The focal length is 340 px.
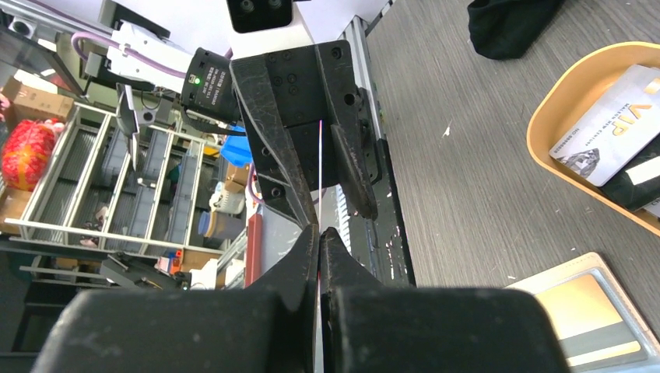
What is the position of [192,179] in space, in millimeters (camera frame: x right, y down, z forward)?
(-1665, -146, 4197)

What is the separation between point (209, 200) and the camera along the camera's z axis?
4123mm

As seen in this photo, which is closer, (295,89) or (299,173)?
(299,173)

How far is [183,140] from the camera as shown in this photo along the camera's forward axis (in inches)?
175.85

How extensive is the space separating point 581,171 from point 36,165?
449.6 centimetres

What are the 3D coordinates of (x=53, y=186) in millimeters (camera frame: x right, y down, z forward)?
(-2887, -50, 3526)

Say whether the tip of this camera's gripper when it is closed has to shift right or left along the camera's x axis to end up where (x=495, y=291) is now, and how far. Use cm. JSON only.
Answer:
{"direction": "right", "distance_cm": 2.0}

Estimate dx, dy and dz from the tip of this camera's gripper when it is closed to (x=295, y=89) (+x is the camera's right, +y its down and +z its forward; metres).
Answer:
(-0.017, -0.083, 0.068)

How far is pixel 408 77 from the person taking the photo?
51.1 cm

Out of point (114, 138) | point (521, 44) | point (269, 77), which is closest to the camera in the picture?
point (269, 77)

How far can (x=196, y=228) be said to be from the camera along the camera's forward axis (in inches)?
156.28

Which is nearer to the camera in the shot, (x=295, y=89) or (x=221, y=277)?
(x=295, y=89)

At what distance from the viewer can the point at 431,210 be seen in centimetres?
41.1

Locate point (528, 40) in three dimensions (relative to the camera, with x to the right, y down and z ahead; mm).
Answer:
(206, -154, 340)

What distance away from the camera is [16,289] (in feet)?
10.810

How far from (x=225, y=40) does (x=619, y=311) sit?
76.5 cm

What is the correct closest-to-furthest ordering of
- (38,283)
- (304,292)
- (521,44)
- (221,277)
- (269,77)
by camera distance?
(304,292) < (269,77) < (521,44) < (221,277) < (38,283)

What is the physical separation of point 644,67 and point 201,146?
181.14 inches

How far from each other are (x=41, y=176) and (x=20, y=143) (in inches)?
14.91

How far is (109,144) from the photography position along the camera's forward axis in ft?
13.010

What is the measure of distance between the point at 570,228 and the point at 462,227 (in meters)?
0.106

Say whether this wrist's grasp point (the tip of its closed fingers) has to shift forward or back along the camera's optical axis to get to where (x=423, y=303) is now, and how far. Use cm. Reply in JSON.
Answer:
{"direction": "back", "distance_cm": 11.6}

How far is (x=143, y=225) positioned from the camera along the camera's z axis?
3.714 metres

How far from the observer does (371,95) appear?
59.0 centimetres

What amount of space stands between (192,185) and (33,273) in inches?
70.34

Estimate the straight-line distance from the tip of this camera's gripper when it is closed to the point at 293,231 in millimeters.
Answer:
573

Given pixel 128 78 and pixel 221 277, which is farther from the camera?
pixel 221 277
